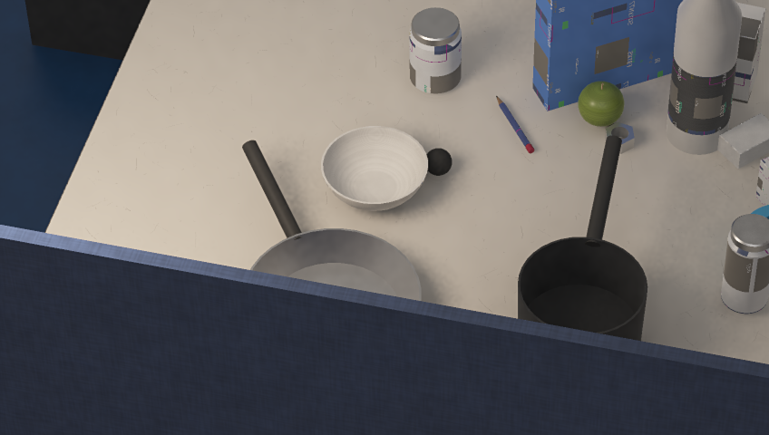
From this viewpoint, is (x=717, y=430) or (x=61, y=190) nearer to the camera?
(x=717, y=430)

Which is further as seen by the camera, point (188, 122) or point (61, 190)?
point (61, 190)

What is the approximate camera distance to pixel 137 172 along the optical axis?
3.679 metres

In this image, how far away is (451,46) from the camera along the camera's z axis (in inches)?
146.03

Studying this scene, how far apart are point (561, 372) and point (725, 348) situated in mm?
481

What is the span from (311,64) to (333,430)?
0.769 meters

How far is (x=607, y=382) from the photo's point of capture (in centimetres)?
302.7

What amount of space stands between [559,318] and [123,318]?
636mm

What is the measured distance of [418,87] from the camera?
377.2 centimetres

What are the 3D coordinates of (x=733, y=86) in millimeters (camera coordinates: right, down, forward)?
(487, -183, 3624)

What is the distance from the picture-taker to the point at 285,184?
12.006 feet

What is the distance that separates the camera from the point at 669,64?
12.403ft

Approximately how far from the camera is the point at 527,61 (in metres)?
3.819

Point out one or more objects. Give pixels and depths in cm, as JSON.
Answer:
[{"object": "bowl", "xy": [374, 168], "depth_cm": 367.1}, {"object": "jar", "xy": [746, 265], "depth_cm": 340.8}]

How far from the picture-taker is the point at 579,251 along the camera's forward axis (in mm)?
3474

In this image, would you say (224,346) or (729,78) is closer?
(224,346)

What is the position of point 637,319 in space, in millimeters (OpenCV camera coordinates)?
(328, 133, 3376)

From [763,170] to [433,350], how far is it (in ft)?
2.388
